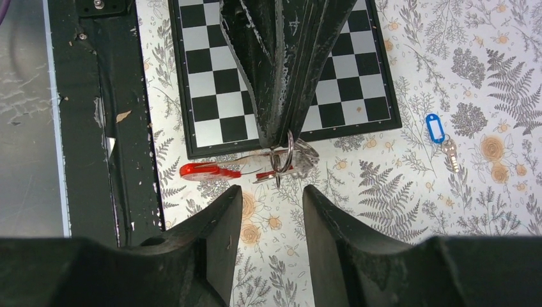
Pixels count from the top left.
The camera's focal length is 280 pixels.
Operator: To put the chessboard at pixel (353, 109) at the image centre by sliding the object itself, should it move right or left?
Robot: Left
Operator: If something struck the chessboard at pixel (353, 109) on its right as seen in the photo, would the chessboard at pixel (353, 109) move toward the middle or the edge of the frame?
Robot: The middle
